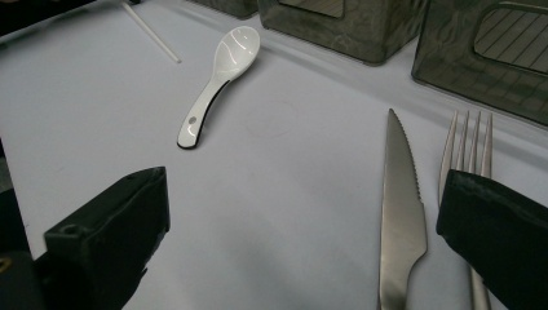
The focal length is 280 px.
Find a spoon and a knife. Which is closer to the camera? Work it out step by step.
Spoon: pixel (238, 47), depth: about 25.3 cm
Knife: pixel (403, 222), depth: about 13.9 cm
Depths: 13.9 < 25.3
Answer: knife
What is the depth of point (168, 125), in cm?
22.4
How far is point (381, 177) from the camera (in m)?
0.16
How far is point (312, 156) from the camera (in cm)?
17.8
